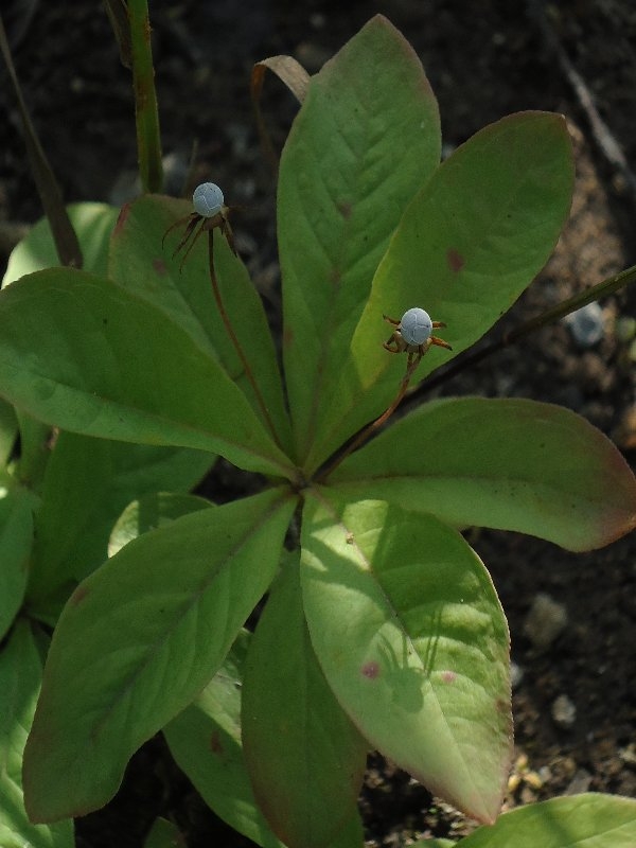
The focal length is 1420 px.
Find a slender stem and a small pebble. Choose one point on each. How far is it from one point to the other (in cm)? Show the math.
Slender stem: pixel (235, 339), depth ~ 15.5 cm
Small pebble: pixel (545, 621), depth ~ 18.8 cm
Gap across the image ~ 5.3 cm
Depth gap = 18.8 - 15.5 = 3.3 cm
Straight-line distance = sqrt(gap across the image**2 + depth gap**2) = sqrt(5.3**2 + 3.3**2) = 6.2 cm
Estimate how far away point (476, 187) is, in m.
0.149
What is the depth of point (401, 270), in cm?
15.2
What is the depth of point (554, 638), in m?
0.188
